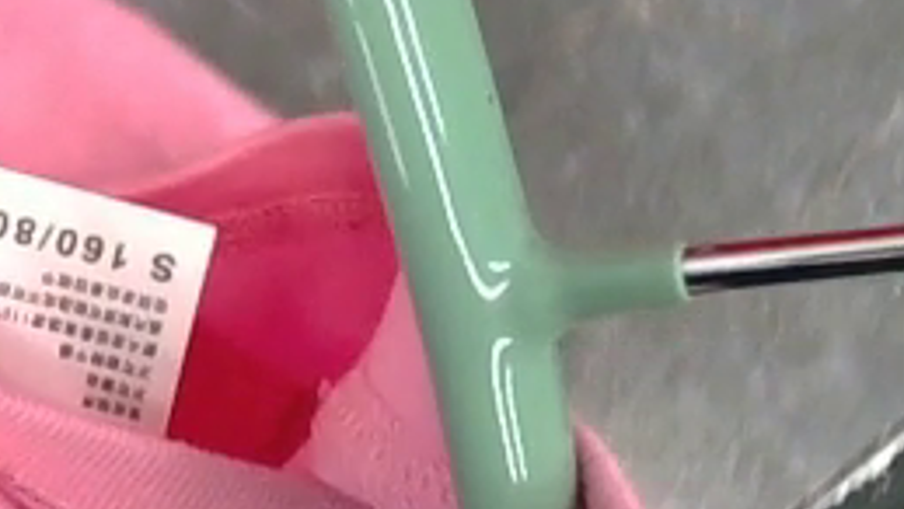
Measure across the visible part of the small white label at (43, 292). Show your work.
Actual span ≈ 2.9 cm
Opposite edges: (17, 389), (72, 191)
Span in the image = √((72 − 17)² + (389 − 191)²) = 205 px
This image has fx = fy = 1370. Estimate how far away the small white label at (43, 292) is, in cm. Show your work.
Depth = focal length × actual span / span in the image = 1370 × 2.9 / 205 = 19.4 cm
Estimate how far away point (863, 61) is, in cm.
38.4
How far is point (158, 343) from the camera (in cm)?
18.7
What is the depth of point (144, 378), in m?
0.188
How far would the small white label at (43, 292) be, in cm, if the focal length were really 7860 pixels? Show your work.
Depth = focal length × actual span / span in the image = 7860 × 2.9 / 205 = 111.2 cm
